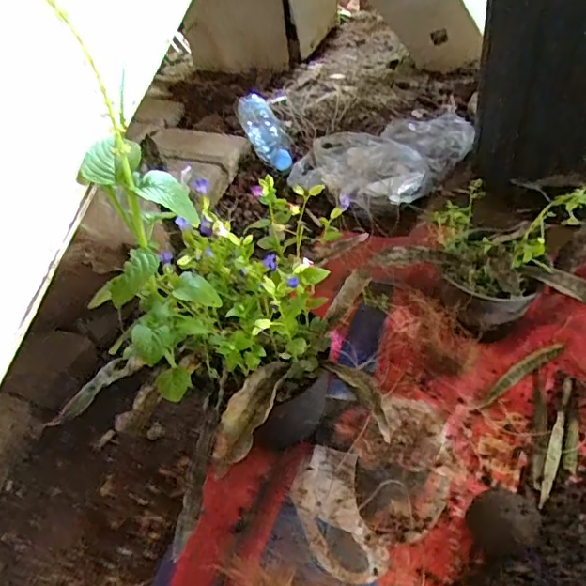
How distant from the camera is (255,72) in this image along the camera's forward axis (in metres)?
1.293

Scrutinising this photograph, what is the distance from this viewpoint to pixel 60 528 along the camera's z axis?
60.3 cm

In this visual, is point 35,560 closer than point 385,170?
Yes

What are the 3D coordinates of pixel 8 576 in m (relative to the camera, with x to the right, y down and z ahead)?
(-0.301, 0.300, 0.572)

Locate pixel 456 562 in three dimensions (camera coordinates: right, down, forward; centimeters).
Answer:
(15.7, 25.9, 51.8)

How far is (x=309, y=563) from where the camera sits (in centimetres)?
52.6

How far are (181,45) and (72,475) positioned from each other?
1.248m

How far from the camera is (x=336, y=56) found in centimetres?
143.9

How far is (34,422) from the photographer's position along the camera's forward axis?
2.152 ft

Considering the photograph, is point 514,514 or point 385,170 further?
point 385,170

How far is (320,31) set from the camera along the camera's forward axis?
143.3 cm

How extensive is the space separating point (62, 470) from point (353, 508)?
34.8cm

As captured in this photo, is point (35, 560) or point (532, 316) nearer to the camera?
point (35, 560)

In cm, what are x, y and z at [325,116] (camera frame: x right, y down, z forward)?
(7.1, -38.4, 117.8)

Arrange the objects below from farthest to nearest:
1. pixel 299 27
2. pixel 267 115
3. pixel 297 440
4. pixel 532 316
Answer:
1. pixel 299 27
2. pixel 267 115
3. pixel 532 316
4. pixel 297 440

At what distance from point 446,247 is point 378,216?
9.07 inches

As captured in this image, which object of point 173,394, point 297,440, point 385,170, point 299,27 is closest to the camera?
point 173,394

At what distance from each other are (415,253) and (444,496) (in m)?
0.276

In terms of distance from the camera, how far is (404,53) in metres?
1.376

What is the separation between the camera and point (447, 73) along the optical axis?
1341 millimetres

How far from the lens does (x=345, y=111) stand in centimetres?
119.4

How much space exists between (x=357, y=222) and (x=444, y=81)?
1.862ft

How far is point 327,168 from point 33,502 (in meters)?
0.671
